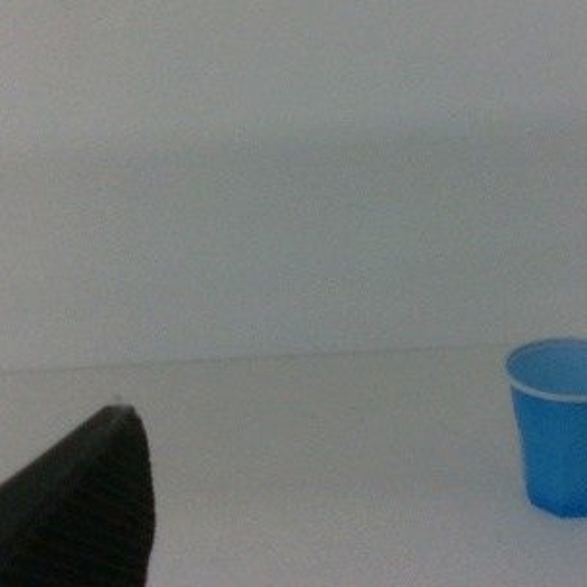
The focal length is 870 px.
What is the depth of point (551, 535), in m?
0.444
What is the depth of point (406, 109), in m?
0.609
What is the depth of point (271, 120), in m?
0.613
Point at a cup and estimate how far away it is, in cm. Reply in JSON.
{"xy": [574, 377], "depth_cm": 47.0}
